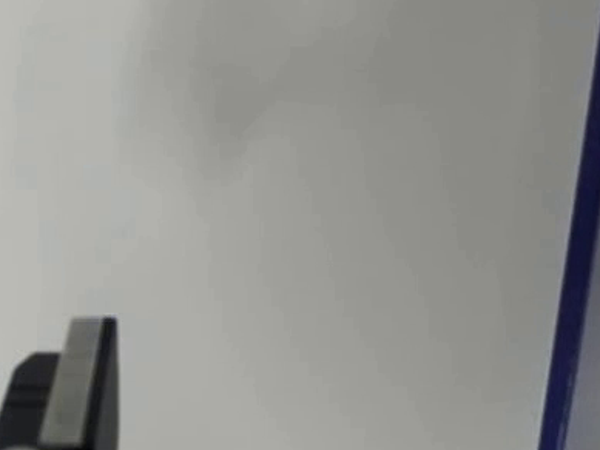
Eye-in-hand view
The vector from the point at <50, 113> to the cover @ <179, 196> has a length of 44 mm.
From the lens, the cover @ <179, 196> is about 234 mm away.
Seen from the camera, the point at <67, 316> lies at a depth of 257 mm.
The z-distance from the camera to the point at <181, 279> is 236 mm.
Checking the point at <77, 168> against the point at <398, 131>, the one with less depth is the point at <398, 131>.
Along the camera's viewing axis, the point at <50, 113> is 253 mm out.
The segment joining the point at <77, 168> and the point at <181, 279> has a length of 40 mm.
